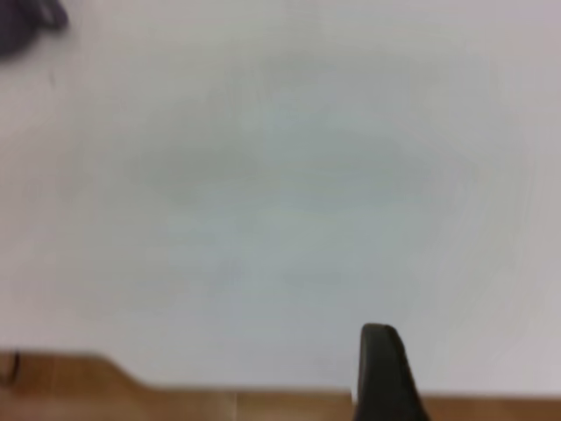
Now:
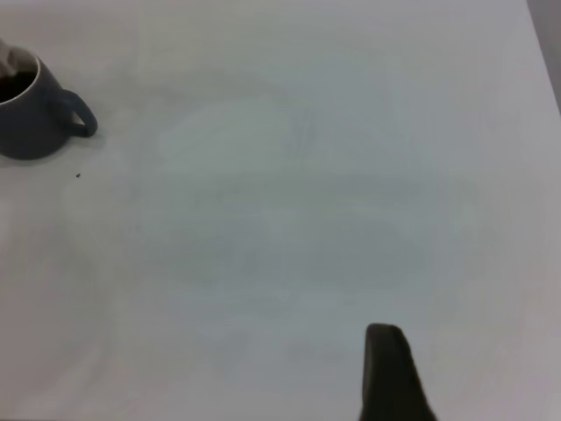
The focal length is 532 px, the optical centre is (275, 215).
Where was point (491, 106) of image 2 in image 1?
[515, 19]
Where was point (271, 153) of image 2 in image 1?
[273, 71]
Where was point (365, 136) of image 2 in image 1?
[376, 52]
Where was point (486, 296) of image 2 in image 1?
[496, 228]
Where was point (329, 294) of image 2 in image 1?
[332, 226]
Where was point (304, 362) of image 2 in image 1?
[305, 295]
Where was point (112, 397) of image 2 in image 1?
[110, 329]
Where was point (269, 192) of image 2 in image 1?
[270, 115]
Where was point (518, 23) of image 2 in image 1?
out of view
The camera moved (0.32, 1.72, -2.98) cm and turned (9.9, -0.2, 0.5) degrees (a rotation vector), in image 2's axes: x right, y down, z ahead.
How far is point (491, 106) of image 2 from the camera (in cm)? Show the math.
Same point in image 1: (515, 19)
Lens distortion: small
Corrected for the turn = (515, 19) rotated by (-9.9, 0.2, -0.5) degrees = (505, 116)
Parallax in x = 505 - 491 = 14 px
Pixels from centre = 505 - 275 = 230 px
Depth = (focal length · move right - pixels from centre · move ahead) / parallax = (532 · 0.32 - 230 · (-2.98)) / 14 = (170.24 - (-685.4)) / 14 = 855.64 / 14 = 61.1 cm
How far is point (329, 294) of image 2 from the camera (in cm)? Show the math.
Same point in image 1: (332, 226)
Lens distortion: small
Corrected for the turn = (332, 226) rotated by (-9.9, 0.2, -0.5) degrees = (335, 319)
Parallax in y = 319 - 294 = 25 px
Pixels from centre = 319 - 215 = 104 px
Depth = (focal length · move down - pixels from centre · move ahead) / parallax = (532 · 1.72 - 104 · (-2.98)) / 25 = (915.04 - (-309.92)) / 25 = 1224.96 / 25 = 49.0 cm
